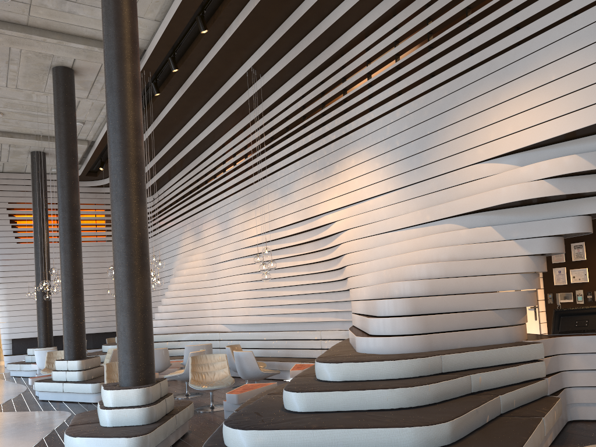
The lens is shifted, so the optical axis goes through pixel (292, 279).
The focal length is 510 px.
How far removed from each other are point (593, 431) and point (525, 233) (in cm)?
209

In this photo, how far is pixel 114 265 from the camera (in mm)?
5364

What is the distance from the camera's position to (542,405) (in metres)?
4.73

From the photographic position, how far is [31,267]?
16.5m

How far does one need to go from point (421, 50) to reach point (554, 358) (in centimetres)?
400

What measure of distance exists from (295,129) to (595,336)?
19.0 feet

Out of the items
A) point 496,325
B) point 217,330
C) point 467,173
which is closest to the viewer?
point 496,325

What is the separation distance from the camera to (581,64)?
184 inches

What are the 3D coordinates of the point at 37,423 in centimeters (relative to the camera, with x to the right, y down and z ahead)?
(-357, 203, 720)

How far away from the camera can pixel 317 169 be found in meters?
8.41

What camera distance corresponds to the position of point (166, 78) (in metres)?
10.2

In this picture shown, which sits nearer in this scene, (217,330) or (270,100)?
(270,100)

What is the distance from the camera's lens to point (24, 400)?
944 cm

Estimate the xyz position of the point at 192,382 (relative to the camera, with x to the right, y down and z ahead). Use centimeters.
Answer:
(-145, 150, 745)

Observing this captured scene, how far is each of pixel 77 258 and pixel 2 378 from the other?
20.5ft

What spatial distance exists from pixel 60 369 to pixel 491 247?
7.44 metres

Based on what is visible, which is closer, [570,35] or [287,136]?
[570,35]

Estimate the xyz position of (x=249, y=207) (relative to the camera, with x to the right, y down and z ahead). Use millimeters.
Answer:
(-881, -1478, 10603)

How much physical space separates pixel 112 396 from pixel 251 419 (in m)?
1.75

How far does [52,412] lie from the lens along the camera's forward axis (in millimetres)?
7981

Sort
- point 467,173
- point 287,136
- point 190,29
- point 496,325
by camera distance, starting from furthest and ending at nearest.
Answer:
point 287,136
point 190,29
point 467,173
point 496,325

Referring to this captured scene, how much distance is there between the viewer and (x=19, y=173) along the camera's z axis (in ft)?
53.5

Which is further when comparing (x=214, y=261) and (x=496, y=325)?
(x=214, y=261)
